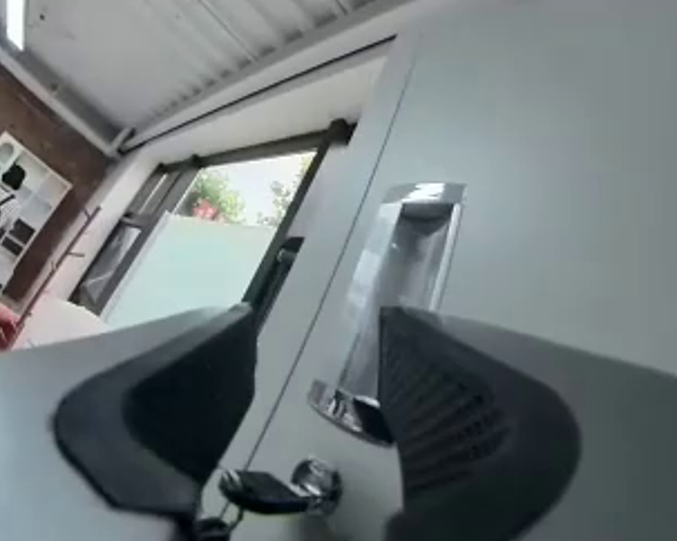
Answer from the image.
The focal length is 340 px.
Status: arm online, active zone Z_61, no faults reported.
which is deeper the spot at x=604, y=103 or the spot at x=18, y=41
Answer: spot at x=18, y=41
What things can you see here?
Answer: I can see two black gripper fingers, a grey cabinet with a shiny recessed handle, a key in a lock, a window, white shelves and a brick wall.
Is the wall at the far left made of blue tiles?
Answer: No, it's brown brick.
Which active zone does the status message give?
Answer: The active zone is Z_61.
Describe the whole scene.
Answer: A gripper with two black fingers is held close to a pale grey cabinet door that has a shiny recessed handle and a key in its lock. Behind it is a room with a dark-framed window, a brick wall and white shelves, under a pale ribbed ceiling. The view is tilted.
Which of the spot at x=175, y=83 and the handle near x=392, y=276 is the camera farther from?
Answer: spot at x=175, y=83
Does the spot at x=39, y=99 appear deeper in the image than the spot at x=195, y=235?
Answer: yes
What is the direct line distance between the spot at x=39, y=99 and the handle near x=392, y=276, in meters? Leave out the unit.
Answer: 4.99
